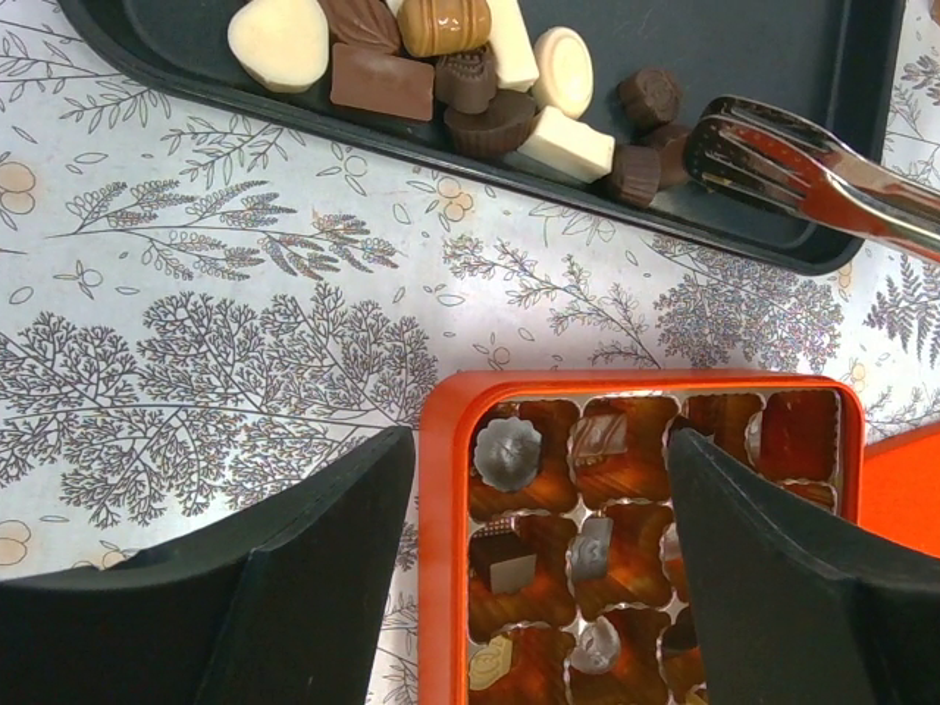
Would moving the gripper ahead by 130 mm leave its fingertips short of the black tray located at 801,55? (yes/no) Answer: yes
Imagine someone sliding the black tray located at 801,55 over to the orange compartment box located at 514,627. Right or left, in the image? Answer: left
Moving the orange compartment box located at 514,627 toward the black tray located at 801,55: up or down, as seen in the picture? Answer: up
